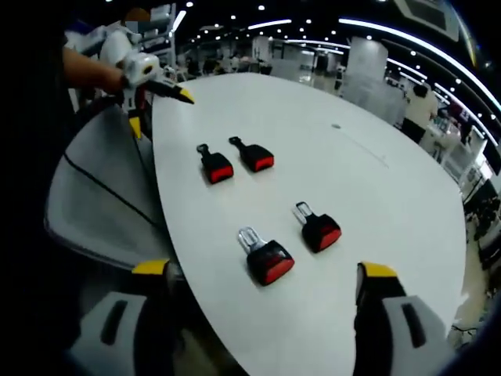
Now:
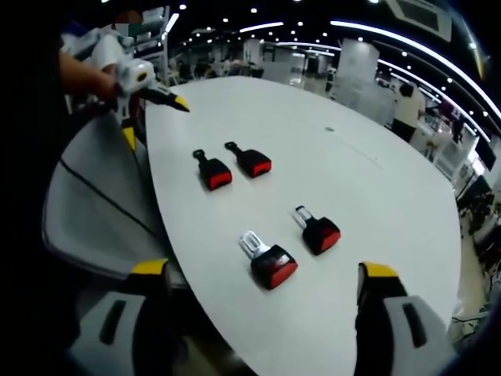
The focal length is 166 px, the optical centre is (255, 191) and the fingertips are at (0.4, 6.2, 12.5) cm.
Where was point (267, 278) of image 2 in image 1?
[262, 274]
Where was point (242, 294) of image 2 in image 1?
[238, 289]
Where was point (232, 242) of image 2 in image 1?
[231, 236]
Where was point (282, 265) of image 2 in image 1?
[278, 261]
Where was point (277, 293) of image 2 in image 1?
[274, 290]
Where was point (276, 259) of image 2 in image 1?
[272, 255]
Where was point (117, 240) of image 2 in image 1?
[120, 232]
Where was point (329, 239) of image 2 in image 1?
[328, 237]
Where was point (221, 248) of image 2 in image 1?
[220, 242]
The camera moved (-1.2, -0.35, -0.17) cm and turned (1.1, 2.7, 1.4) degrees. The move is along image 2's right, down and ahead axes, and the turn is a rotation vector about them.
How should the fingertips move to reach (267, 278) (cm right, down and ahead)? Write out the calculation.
In image 1: (262, 274)
Lens distortion: small
Without the rotation = (262, 274) rotated by (-1.1, -2.7, -1.4) degrees = (256, 278)
Parallax in x = 256 − 267 = -11 px
Pixels from centre = 256 − 255 = 1 px
Depth = (focal length × move right − pixels from centre × move ahead) / parallax = (166 × (-1.2) − 1 × (-0.17)) / (-11) = (-199.2 − (-0.17)) / (-11) = -199.03 / (-11) = 18.1 cm
Right of the camera ≈ 1.3 cm
Down from the camera ≈ 10.4 cm
From the fingertips = (right, down, depth) − fingertips = (1.3, 10.4, 18.1) − (0.4, 6.2, 12.5) = (0.9, 4.2, 5.6) cm
Between the fingers? no
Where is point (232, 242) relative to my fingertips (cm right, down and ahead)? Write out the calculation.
In image 1: (231, 236)
Lens distortion: small
Without the rotation = (231, 236) rotated by (-1.1, -2.7, -1.4) degrees = (224, 240)
Parallax in x = 224 − 232 = -8 px, too small to triangulate
Depth ≈ 24.0 cm
Right of the camera ≈ -3.5 cm
Down from the camera ≈ 7.6 cm
From the fingertips = (right, down, depth) − fingertips = (-3.5, 7.6, 24.0) − (0.4, 6.2, 12.5) = (-3.9, 1.4, 11.5) cm
Between the fingers? no
